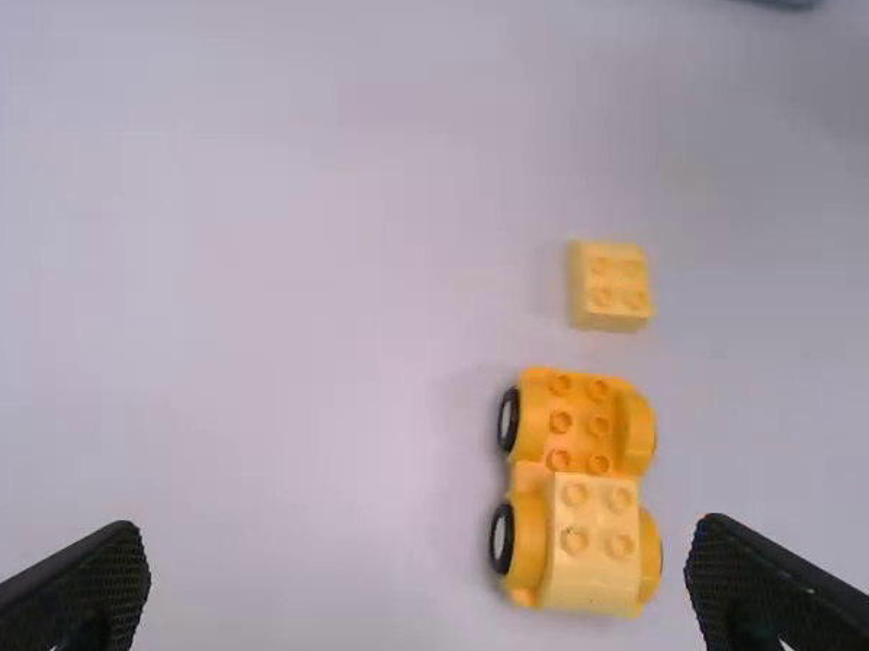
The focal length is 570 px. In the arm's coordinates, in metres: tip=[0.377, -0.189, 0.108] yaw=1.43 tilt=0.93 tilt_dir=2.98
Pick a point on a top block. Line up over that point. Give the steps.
Top block: pixel (592, 573)
Spot straight below the gripper: (409, 596)
Offset right in the image ≈ 0.062 m
Offset up in the image ≈ 0.006 m
Image right, in the arm's axes = (cos(yaw), sin(yaw)) = (cos(1.43), sin(1.43)) = (0.140, 0.990)
Image up, in the arm's axes = (-sin(yaw), cos(yaw)) = (-0.990, 0.140)
Move = offset right · image right + offset up · image up = 0.062 · (0.140, 0.990) + 0.006 · (-0.990, 0.140) = (0.003, 0.062) m
New position = tip + move = (0.377, -0.189) + (0.003, 0.062) = (0.380, -0.127) m
Length of the move = √(0.003² + 0.062²) = 0.062 m
Lined up before moving (within 0.02 m)? 0.062 ≥ 0.02, so no
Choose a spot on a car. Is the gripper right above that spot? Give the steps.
Car: pixel (563, 420)
Spot straight below the gripper: (409, 596)
Offset right in the image ≈ 0.062 m
Offset up in the image ≈ 0.064 m
Image right, in the arm's axes = (cos(yaw), sin(yaw)) = (cos(1.43), sin(1.43)) = (0.140, 0.990)
Image up, in the arm's axes = (-sin(yaw), cos(yaw)) = (-0.990, 0.140)
Move = offset right · image right + offset up · image up = 0.062 · (0.140, 0.990) + 0.064 · (-0.990, 0.140) = (-0.055, 0.070) m
New position = tip + move = (0.377, -0.189) + (-0.055, 0.070) = (0.322, -0.119) m
Length of the move = √((-0.055)² + 0.070²) = 0.089 m
Lined up (within 0.02 m)? 0.089 ≥ 0.02, so no
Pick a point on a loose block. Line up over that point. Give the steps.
Loose block: pixel (611, 288)
Spot straight below the gripper: (409, 596)
Offset right in the image ≈ 0.093 m
Offset up in the image ≈ 0.129 m
Image right, in the arm's axes = (cos(yaw), sin(yaw)) = (cos(1.43), sin(1.43)) = (0.140, 0.990)
Image up, in the arm's axes = (-sin(yaw), cos(yaw)) = (-0.990, 0.140)
Move = offset right · image right + offset up · image up = 0.093 · (0.140, 0.990) + 0.129 · (-0.990, 0.140) = (-0.115, 0.110) m
New position = tip + move = (0.377, -0.189) + (-0.115, 0.110) = (0.262, -0.079) m
Length of the move = √((-0.115)² + 0.110²) = 0.159 m
Lined up before moving (within 0.02 m)? 0.159 ≥ 0.02, so no
